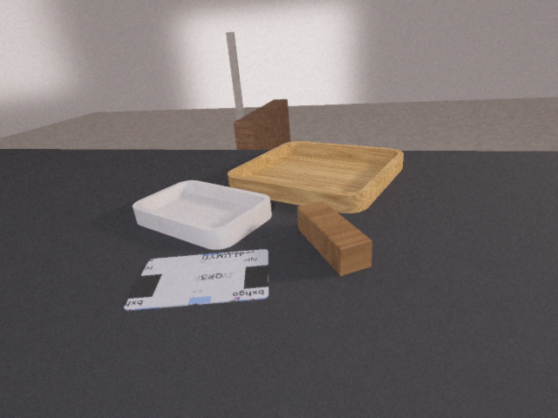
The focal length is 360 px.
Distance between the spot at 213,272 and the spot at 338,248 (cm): 8.5
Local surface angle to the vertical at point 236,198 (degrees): 0
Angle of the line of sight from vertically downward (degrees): 65
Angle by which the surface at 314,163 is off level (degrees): 0
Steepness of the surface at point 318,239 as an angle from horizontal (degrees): 90
